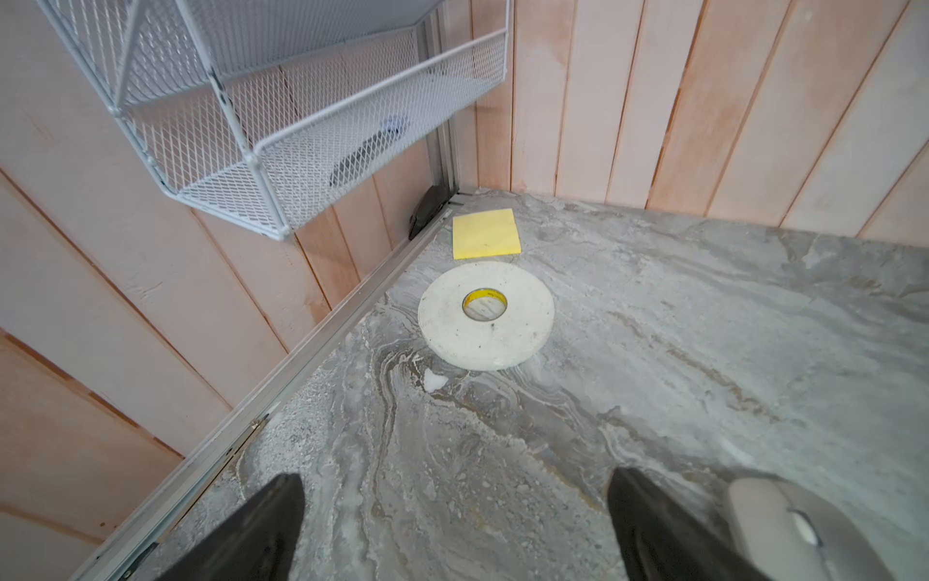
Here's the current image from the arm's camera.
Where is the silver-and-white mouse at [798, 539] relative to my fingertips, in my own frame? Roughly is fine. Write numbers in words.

Right by sixteen centimetres / down by seven centimetres / forward by two centimetres

